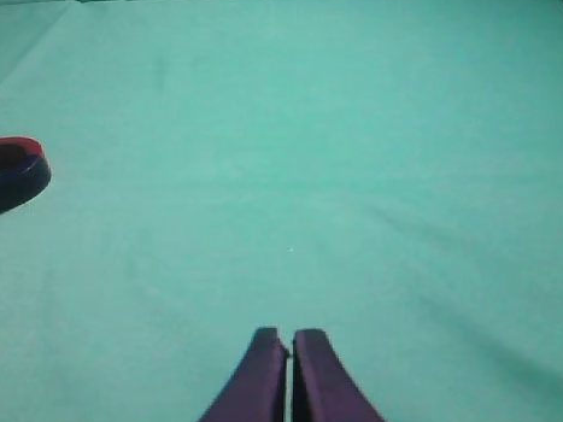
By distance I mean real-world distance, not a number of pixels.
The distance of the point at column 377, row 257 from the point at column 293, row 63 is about 25.2 cm.
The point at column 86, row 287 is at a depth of 32.0 cm.
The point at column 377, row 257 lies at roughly 32.3 cm from the camera.
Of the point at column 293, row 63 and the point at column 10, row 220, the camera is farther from the point at column 293, row 63.
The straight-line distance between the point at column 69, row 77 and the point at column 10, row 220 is 19.8 cm.
